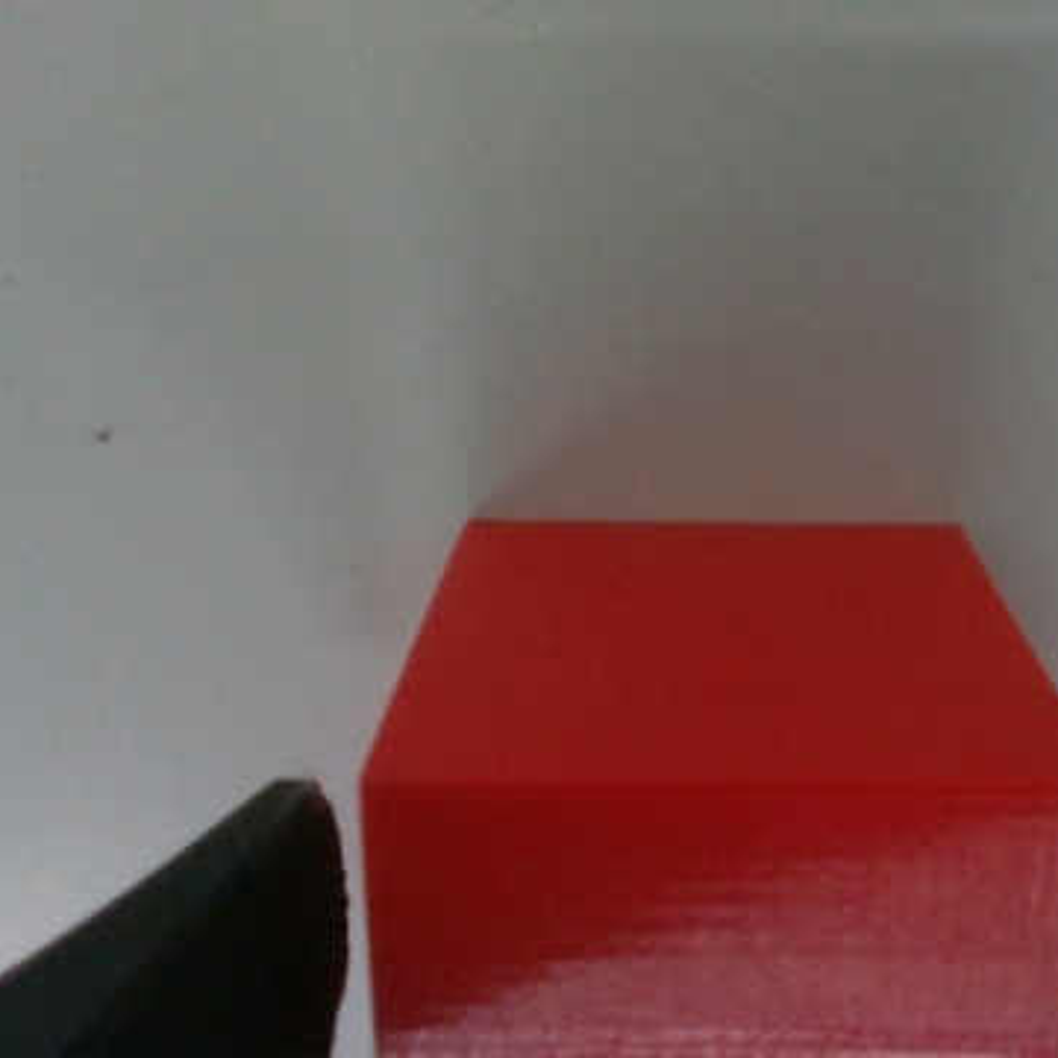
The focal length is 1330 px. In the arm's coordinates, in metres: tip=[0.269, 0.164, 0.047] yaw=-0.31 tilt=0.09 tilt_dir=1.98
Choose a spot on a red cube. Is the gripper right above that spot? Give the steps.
Red cube: at (736, 771)
Spot straight below the gripper: (752, 881)
Gap right in the image ≈ -0.002 m
Gap up in the image ≈ 0.018 m
Image right, in the arm's axes = (cos(yaw), sin(yaw)) = (cos(-0.31), sin(-0.31)) = (0.952, -0.305)
Image up, in the arm's axes = (-sin(yaw), cos(yaw)) = (0.305, 0.952)
Move = gap right × image right + gap up × image up = -0.002 × (0.952, -0.305) + 0.018 × (0.305, 0.952) = (0.004, 0.018) m
Target = tip + move = (0.269, 0.164) + (0.004, 0.018) = (0.273, 0.182) m
Distance to move = √(0.004² + 0.018²) = 0.018 m
Lined up (within 0.02 m)? 0.018 < 0.02, so yes
